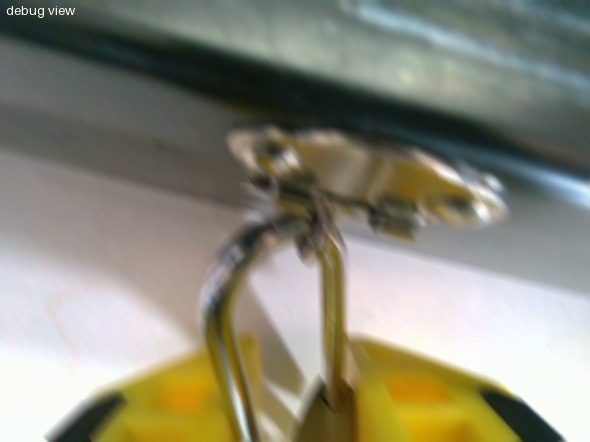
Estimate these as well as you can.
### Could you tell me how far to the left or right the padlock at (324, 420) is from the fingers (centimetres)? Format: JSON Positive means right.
{"right_cm": 0.5}

